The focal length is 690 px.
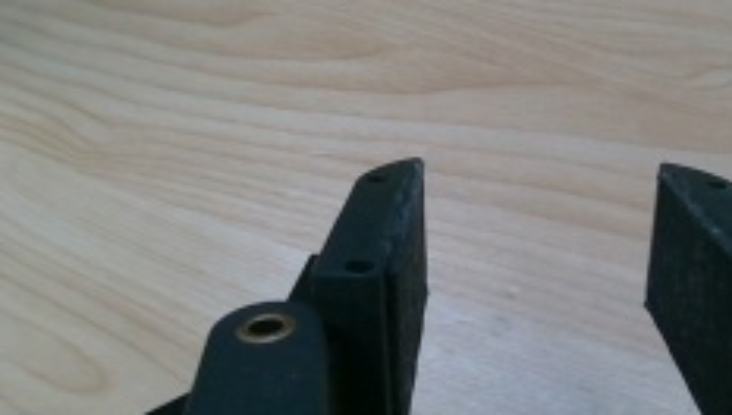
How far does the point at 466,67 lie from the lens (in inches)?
8.74

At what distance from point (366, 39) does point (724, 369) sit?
7.31 inches

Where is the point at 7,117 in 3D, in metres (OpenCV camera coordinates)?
(-0.110, -0.028, 0.234)

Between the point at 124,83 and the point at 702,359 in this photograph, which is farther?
the point at 124,83

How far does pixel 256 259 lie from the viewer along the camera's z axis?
0.602 feet

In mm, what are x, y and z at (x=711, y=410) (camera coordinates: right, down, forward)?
(42, 25, 78)

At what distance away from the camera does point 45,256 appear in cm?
19.4

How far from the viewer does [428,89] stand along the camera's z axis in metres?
0.218

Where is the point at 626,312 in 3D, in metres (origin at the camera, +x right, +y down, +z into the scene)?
(0.063, 0.025, 0.157)

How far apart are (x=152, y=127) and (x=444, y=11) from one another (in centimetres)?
10.6

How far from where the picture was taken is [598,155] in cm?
19.0

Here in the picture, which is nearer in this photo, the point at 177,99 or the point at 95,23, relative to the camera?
the point at 177,99

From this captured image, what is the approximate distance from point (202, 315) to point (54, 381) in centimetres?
3.4

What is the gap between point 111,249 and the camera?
7.58 inches

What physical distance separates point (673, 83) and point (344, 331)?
0.562ft

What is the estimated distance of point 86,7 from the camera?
0.889ft

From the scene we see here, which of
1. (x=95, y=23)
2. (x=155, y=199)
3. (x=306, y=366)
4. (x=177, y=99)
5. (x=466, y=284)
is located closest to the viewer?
(x=306, y=366)

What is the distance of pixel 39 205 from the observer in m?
0.207

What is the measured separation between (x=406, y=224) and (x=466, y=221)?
0.307 ft

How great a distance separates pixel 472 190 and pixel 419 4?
0.092m

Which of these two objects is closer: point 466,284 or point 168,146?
point 466,284

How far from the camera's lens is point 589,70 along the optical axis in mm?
214

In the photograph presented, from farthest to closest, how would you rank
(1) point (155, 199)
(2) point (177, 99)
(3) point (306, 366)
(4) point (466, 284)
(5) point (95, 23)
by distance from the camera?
(5) point (95, 23) → (2) point (177, 99) → (1) point (155, 199) → (4) point (466, 284) → (3) point (306, 366)
